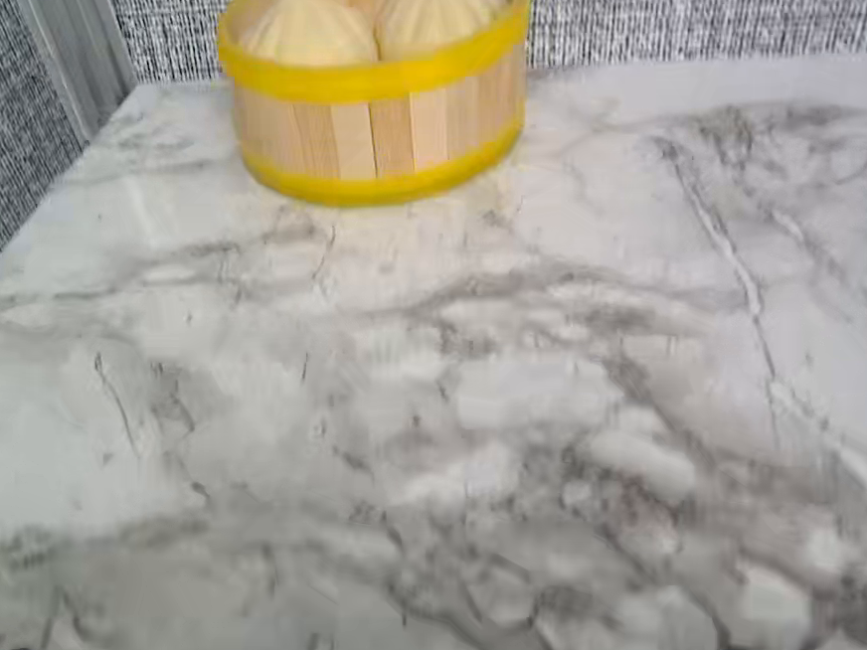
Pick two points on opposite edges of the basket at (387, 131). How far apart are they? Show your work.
Real span ~ 13.8 cm
Edge pixels: (227, 74), (523, 74)
Span in pixels = 523 - 227 = 296 px
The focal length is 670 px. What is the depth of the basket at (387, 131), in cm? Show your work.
Distance from the camera = focal length * real span / span in pixels = 670 * 13.8 / 296 = 31.2 cm
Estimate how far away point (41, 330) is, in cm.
26.3
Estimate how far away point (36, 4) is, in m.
0.40
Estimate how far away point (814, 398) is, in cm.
20.2
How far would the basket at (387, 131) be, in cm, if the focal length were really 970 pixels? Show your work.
Distance from the camera = focal length * real span / span in pixels = 970 * 13.8 / 296 = 45.2 cm
